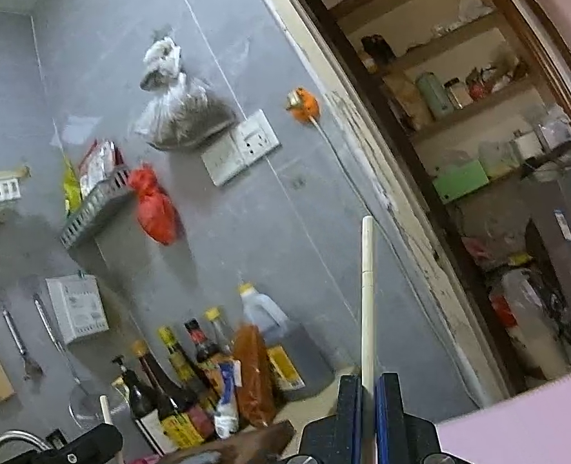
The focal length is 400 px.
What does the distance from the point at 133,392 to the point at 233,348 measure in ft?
0.87

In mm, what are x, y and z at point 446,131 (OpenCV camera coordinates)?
(797, -532, 1867)

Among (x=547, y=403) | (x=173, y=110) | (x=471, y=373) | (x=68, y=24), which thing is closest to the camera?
(x=547, y=403)

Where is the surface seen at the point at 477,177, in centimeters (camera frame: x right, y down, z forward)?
(86.3, -27.3, 166.3)

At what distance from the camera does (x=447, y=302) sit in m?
0.69

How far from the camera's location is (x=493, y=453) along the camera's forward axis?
0.944 feet

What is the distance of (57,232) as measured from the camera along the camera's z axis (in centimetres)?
95.3

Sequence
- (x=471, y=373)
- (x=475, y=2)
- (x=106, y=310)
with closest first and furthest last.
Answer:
1. (x=471, y=373)
2. (x=106, y=310)
3. (x=475, y=2)

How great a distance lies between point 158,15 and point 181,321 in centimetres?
77.0

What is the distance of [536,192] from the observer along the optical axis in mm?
1088

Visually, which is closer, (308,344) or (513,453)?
(513,453)

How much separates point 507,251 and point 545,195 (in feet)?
2.19

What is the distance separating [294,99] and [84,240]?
0.67m

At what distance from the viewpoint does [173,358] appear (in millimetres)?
835

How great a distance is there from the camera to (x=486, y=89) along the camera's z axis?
169.9 centimetres

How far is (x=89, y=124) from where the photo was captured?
3.282ft

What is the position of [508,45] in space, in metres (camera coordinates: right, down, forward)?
(1.080, -1.014, 1.654)

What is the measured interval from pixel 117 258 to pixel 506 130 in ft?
5.94

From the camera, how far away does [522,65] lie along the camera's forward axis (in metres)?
1.62

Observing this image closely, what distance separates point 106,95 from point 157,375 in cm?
72.8

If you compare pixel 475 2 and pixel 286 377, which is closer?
pixel 286 377

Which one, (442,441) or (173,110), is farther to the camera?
(173,110)

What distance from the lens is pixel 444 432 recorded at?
1.186 feet
